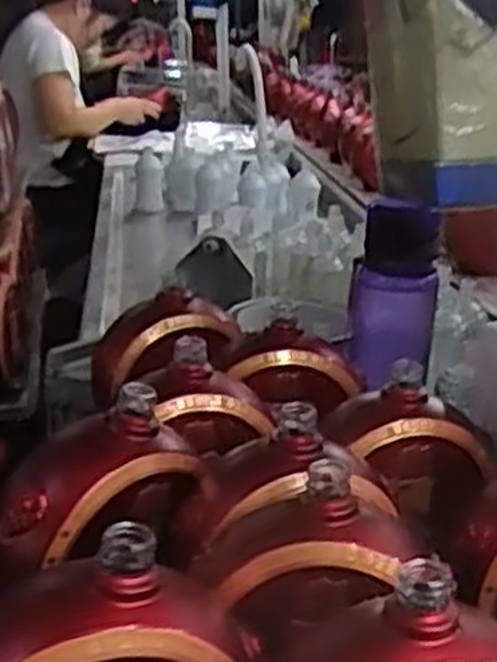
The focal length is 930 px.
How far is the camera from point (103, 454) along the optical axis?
517 mm

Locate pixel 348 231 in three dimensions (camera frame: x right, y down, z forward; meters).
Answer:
(0.133, -0.130, 1.224)

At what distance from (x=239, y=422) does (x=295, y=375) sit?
0.09 metres

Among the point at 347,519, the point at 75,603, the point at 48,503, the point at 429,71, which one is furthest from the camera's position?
the point at 429,71

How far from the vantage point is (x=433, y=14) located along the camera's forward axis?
0.57m

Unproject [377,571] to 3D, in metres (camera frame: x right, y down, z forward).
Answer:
(0.062, 0.117, 0.437)

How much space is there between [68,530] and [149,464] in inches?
2.22

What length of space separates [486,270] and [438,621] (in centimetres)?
94.0

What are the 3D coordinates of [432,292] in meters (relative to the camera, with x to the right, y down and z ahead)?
(0.159, -0.033, 0.797)

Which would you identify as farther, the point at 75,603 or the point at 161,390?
the point at 161,390

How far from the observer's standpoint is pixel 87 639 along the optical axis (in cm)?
36.0

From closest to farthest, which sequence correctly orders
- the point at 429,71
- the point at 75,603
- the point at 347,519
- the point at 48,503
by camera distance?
1. the point at 75,603
2. the point at 347,519
3. the point at 48,503
4. the point at 429,71

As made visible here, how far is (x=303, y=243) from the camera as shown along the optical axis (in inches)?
47.97

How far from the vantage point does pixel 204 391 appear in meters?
0.63

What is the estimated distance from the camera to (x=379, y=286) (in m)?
0.81

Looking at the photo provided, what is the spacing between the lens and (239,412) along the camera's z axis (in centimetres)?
63.2

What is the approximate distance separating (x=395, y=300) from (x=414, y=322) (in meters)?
0.03

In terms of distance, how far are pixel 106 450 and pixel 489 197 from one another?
0.951 ft

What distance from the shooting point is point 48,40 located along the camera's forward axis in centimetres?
253.8

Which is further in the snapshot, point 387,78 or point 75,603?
point 387,78

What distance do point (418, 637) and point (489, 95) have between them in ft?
1.17

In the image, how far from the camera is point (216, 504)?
52.1 cm

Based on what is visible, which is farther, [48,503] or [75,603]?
[48,503]
